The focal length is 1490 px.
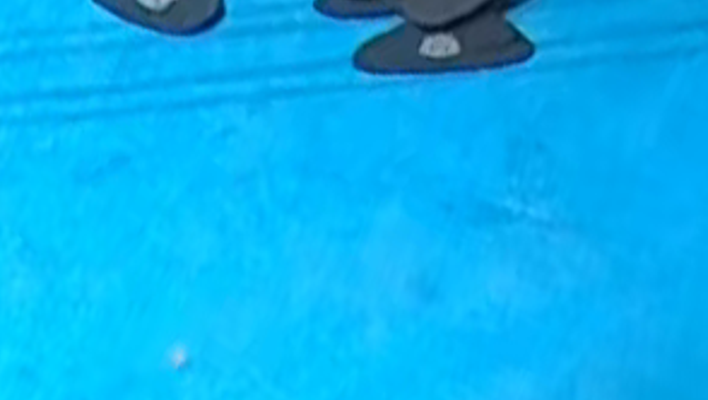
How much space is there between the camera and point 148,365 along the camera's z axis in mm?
493

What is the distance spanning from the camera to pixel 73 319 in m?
0.519

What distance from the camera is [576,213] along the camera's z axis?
0.522m

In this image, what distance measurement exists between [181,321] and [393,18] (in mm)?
208

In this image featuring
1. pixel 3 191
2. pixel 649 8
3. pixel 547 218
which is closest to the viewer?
pixel 547 218

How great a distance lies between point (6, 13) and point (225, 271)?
0.255 meters

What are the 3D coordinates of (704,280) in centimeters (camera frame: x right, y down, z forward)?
(11.6, 2.7, 48.5)

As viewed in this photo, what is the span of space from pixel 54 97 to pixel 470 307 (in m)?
0.233

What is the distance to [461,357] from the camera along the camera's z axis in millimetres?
462

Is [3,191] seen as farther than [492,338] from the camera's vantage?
Yes

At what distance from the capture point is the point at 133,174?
23.11 inches

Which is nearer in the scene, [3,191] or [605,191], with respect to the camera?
[605,191]

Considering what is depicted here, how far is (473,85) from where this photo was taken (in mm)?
612

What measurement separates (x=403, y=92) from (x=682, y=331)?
0.638 ft

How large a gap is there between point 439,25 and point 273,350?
21.4 centimetres

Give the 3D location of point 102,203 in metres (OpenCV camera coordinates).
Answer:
(-0.095, 0.001, 0.576)

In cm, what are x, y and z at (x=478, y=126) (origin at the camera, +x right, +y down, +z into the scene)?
(4.9, -2.9, 58.3)

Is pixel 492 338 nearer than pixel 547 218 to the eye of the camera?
Yes

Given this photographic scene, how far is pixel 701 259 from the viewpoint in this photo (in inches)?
19.52

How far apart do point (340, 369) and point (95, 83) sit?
225mm

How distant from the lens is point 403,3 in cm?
65.8

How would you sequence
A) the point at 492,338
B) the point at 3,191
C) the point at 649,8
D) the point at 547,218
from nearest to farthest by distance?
the point at 492,338
the point at 547,218
the point at 3,191
the point at 649,8

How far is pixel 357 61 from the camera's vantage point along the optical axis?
64.3 centimetres
